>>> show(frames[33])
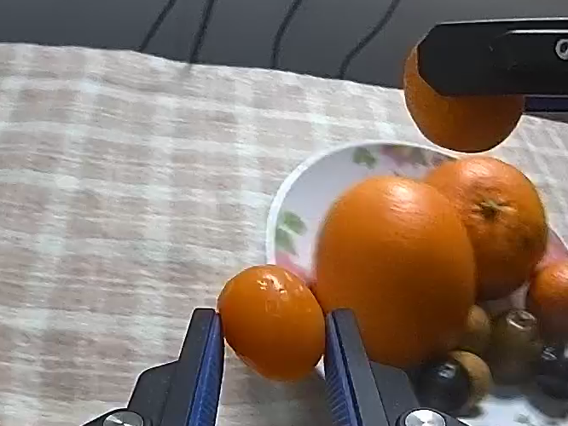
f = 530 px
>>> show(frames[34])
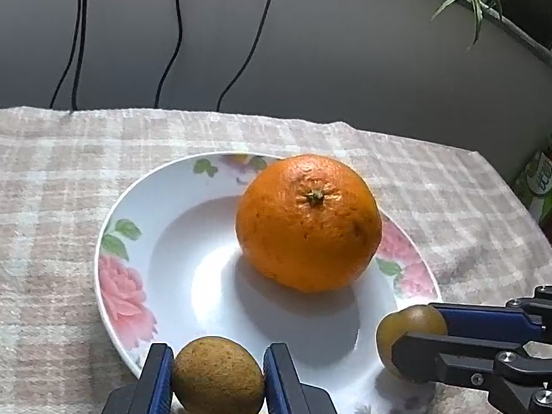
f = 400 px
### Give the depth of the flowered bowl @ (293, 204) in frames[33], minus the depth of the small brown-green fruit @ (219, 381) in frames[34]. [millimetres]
130 mm.

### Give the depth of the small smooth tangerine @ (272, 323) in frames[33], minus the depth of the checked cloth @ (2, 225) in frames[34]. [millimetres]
-89 mm.

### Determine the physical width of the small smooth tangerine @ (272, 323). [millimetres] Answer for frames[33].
22 mm.

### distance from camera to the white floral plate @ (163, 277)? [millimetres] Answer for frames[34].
185 mm.

